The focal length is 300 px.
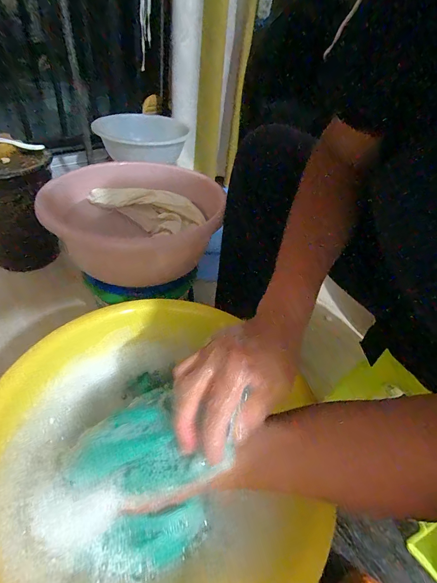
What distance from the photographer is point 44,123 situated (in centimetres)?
107.1

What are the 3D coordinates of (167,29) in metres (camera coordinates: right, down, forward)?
(-0.194, -1.001, 1.093)

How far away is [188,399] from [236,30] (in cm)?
127.0

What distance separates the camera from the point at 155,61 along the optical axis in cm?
115.5

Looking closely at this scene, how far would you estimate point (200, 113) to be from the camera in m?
1.14

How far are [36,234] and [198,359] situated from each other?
79.4 centimetres

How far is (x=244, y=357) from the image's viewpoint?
25.0cm

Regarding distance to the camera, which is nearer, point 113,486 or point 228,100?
point 113,486

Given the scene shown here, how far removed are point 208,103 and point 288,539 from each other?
126.5 centimetres

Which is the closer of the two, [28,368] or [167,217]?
[28,368]

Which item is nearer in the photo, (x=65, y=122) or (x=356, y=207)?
(x=356, y=207)

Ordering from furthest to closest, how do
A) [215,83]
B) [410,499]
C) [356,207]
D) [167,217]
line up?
[215,83] > [167,217] > [356,207] > [410,499]

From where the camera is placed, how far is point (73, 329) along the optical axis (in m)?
0.39

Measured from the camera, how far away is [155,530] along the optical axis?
28.5cm

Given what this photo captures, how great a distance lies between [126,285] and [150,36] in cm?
107.4

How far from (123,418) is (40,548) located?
11.0 centimetres

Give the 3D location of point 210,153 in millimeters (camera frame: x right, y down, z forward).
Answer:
(-35, -599, 1284)

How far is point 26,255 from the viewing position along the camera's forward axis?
2.840 ft

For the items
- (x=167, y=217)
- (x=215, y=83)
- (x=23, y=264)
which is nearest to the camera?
(x=167, y=217)

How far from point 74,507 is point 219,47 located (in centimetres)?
132.0

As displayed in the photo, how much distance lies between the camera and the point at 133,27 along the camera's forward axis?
3.411ft

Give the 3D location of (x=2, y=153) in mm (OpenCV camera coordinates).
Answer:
(-580, -370, 767)

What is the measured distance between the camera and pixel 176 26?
3.491 feet
